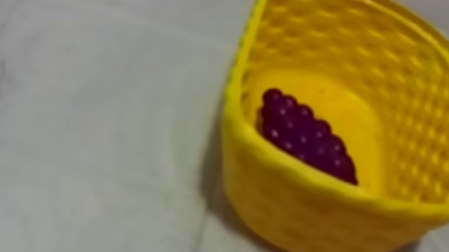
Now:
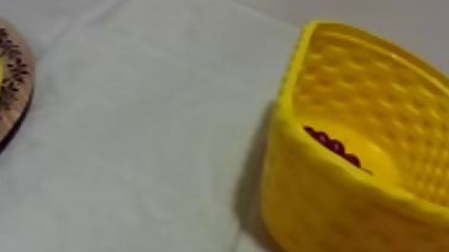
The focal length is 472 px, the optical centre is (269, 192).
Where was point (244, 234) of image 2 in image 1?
[211, 216]
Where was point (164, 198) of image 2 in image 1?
[127, 186]
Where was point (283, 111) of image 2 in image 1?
[230, 105]
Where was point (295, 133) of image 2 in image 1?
[243, 133]
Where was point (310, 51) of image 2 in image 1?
[272, 5]
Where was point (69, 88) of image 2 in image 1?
[24, 72]
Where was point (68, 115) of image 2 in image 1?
[24, 104]
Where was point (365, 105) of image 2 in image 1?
[340, 53]
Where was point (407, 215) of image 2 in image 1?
[370, 212]
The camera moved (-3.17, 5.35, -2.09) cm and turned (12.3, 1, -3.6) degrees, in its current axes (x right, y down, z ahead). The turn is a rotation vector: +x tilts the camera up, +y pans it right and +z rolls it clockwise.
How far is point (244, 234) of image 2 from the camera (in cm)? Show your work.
Same point in image 1: (211, 216)
Lens distortion: small
Without the rotation = (211, 216) rotated by (-12.3, -1, 3.6) degrees = (196, 316)
Shift in y = 316 - 234 = 82 px
Pixels from centre = 316 - 192 = 124 px
Depth = (focal length * move down - pixels from centre * move ahead) / shift = (472 * 5.35 - 124 * (-2.09)) / 82 = (2525.2 - (-259.16)) / 82 = 2784.36 / 82 = 34.0 cm
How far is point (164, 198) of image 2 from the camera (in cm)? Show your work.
Same point in image 1: (127, 186)
Lens distortion: too large to triangulate
Depth by eye ≈ 33.7 cm
